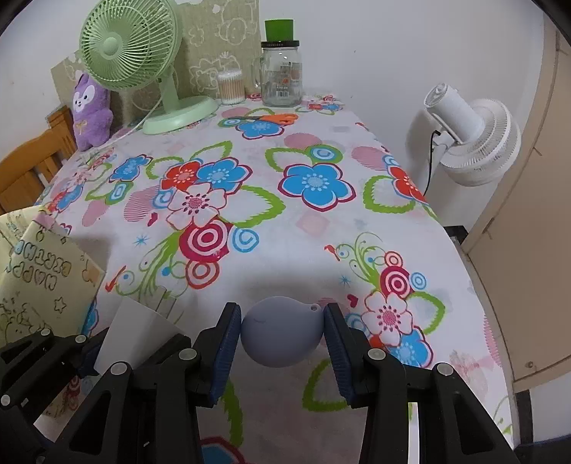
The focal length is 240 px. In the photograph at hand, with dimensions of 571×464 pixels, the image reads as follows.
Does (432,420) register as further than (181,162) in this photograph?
No

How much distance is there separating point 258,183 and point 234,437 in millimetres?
234

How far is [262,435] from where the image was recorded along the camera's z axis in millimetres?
101

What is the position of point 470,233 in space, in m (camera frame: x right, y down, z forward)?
(0.998, -0.015, 0.982)

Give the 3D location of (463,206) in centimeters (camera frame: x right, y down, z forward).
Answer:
(87.4, -14.6, 91.3)

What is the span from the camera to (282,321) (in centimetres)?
11.0

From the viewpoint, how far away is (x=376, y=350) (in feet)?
0.244

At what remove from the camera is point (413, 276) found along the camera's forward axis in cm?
17.1

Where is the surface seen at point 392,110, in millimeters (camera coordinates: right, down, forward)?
(312, -362, 573)

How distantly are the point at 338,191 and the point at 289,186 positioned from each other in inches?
2.05

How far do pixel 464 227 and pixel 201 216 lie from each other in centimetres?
135.4

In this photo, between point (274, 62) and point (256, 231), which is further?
point (274, 62)

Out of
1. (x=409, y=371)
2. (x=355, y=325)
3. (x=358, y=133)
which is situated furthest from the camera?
(x=358, y=133)

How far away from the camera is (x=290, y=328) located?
10.8cm

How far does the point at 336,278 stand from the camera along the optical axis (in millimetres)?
173

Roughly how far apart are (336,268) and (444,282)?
99 mm

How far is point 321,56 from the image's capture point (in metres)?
0.457

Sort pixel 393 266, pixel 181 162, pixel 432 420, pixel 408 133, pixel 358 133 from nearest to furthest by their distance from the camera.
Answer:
pixel 432 420 → pixel 393 266 → pixel 181 162 → pixel 358 133 → pixel 408 133

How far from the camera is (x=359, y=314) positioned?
0.153 metres

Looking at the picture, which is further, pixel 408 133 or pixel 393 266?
pixel 408 133

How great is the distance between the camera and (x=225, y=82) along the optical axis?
16.50 inches

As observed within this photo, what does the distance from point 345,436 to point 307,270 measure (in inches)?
4.88

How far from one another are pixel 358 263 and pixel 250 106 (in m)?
0.407
